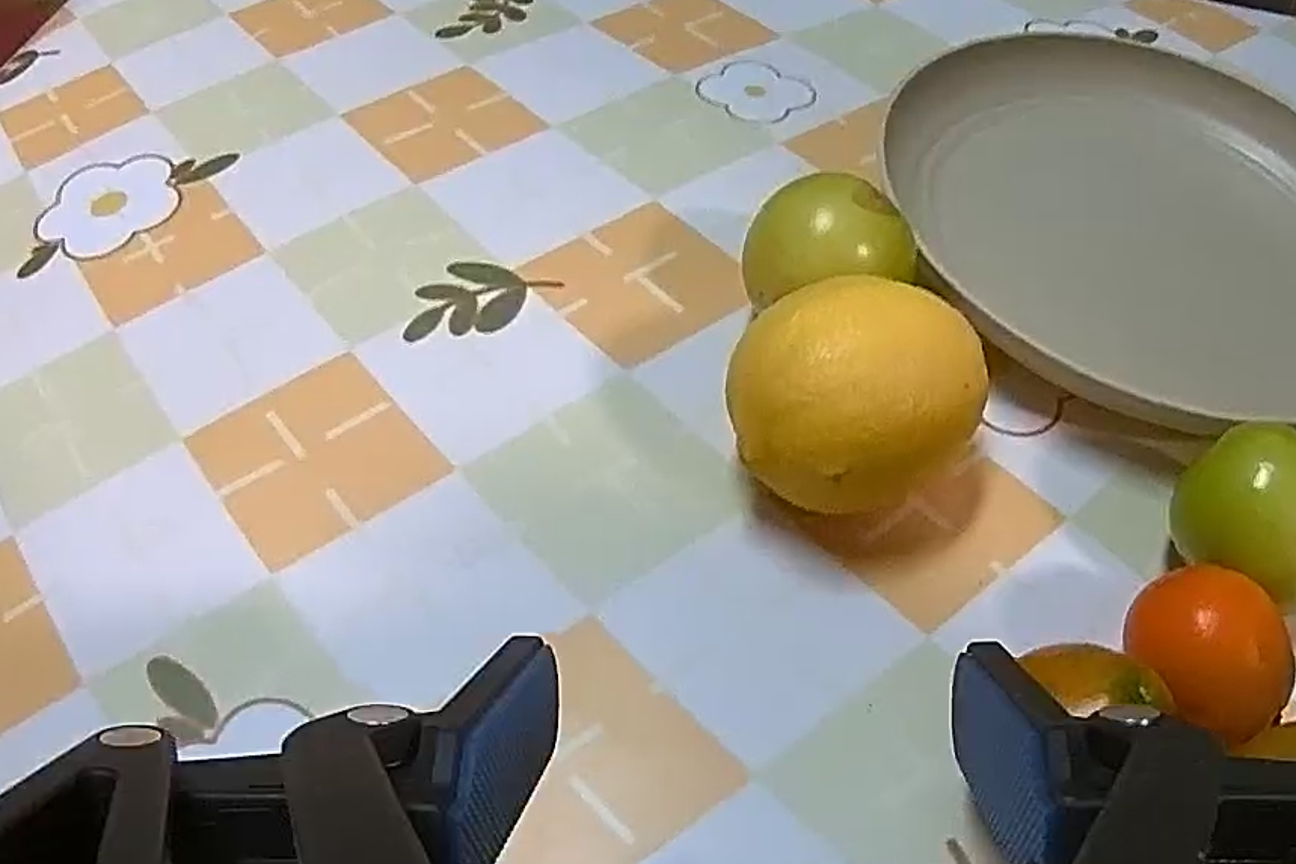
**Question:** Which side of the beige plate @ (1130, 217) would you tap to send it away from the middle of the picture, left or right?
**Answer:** left

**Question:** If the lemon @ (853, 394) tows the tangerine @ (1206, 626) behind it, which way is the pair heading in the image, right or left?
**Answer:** left

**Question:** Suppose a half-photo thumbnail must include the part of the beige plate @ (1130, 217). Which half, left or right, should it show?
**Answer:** right

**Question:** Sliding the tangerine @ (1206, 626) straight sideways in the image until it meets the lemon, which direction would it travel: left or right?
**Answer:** left

